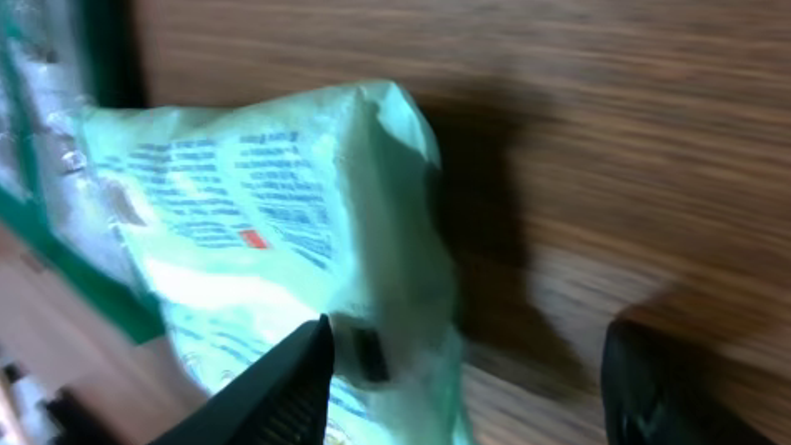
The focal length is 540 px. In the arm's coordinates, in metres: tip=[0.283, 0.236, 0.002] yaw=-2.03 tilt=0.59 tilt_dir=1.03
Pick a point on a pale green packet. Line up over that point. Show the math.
Pale green packet: at (267, 194)
Going straight down, the gripper lands at: (509, 302)
Gap right in the picture ≈ -0.039 m
Gap up in the picture ≈ 0.023 m
Picture right, in the arm's axes = (cos(yaw), sin(yaw)) = (cos(-2.03), sin(-2.03)) = (-0.443, -0.896)
Picture up, in the arm's axes = (-sin(yaw), cos(yaw)) = (0.896, -0.443)
Move = gap right × picture right + gap up × picture up = -0.039 × (-0.443, -0.896) + 0.023 × (0.896, -0.443) = (0.038, 0.025) m
New position = tip + move = (0.283, 0.236) + (0.038, 0.025) = (0.321, 0.261) m
Distance to move = √(0.038² + 0.025²) = 0.045 m
Lined up before moving (within 0.02 m)? 0.045 ≥ 0.02, so no
